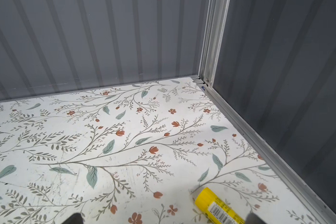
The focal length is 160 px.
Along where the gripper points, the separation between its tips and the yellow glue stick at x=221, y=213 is 5.5 centimetres.
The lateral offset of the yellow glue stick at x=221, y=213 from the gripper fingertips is 6.4 centimetres to the right.
